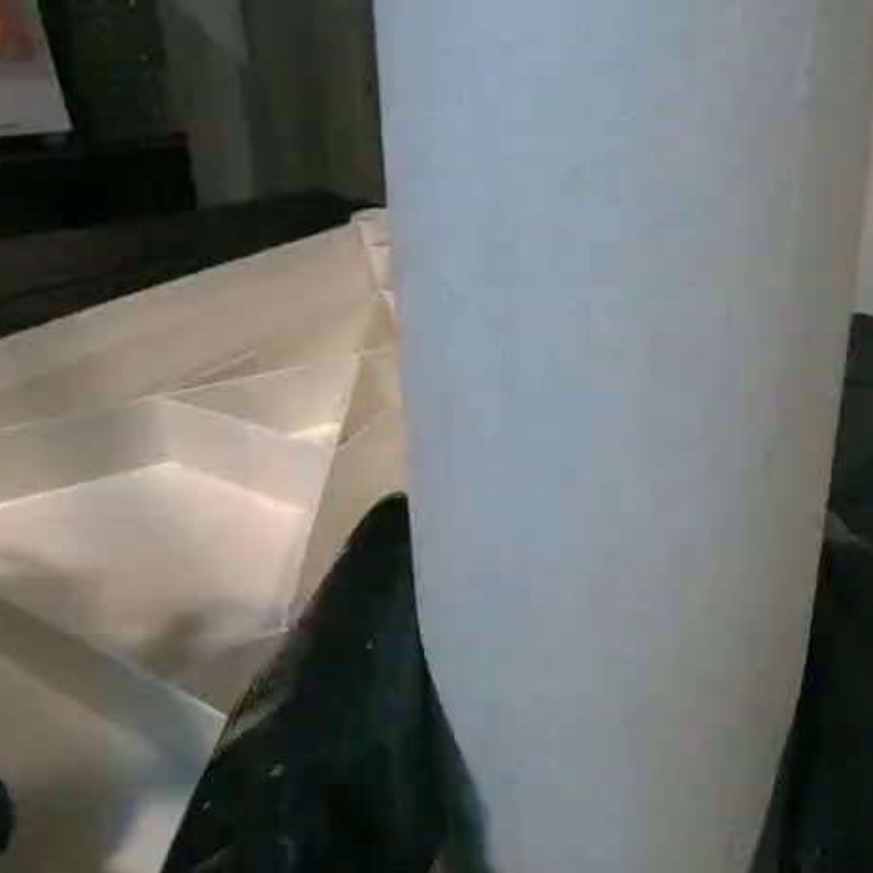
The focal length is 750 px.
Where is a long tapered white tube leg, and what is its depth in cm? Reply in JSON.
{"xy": [628, 178], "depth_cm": 5.2}
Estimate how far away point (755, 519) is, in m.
0.064
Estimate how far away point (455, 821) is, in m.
0.079
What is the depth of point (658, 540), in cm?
6.1
